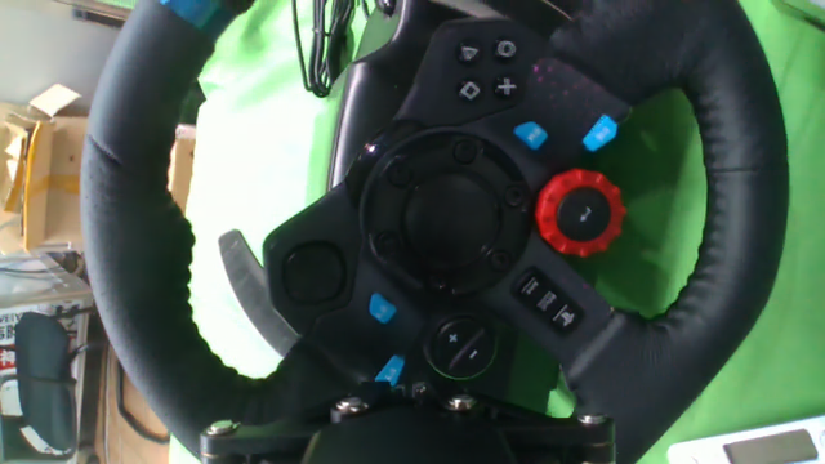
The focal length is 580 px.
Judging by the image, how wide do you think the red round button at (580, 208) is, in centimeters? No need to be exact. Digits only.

4

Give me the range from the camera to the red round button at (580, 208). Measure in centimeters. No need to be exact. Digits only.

24

